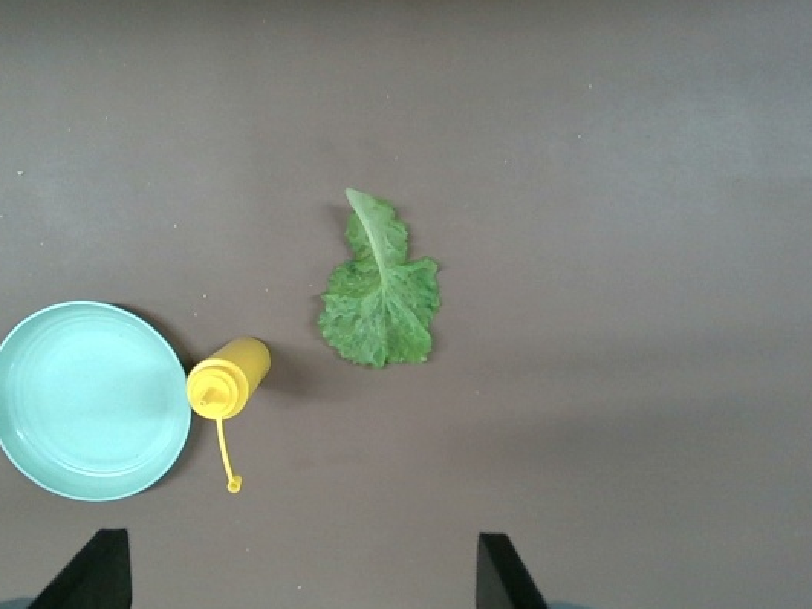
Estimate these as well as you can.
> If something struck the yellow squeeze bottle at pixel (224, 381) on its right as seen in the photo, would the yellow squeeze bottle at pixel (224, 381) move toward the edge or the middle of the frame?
the edge
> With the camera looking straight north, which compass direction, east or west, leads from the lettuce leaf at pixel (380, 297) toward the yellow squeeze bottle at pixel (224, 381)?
west
